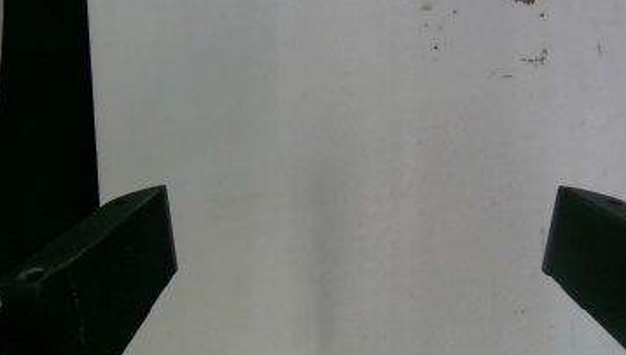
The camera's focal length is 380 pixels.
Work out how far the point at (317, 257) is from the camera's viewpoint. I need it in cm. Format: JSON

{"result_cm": 20.5}

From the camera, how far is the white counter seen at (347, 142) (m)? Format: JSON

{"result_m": 0.204}

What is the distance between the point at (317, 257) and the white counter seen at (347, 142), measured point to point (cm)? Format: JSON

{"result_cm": 6.4}

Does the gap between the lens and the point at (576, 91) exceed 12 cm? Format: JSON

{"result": true}

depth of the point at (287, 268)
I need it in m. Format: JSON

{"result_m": 0.206}

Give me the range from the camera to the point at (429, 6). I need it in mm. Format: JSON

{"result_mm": 202}

